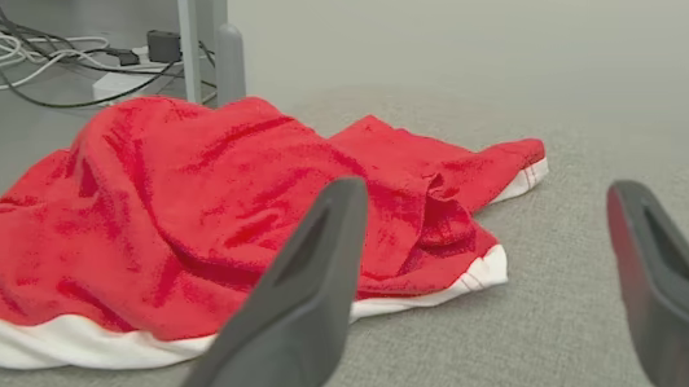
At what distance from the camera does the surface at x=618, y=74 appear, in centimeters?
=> 71.3 cm
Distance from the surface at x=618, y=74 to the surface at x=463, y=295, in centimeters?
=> 53.8 cm
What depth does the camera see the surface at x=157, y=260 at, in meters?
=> 0.292 m
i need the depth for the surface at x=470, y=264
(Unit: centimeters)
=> 28.0 cm
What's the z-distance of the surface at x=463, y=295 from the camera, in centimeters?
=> 29.1 cm
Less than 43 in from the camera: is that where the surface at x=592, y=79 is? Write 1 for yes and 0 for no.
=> 1
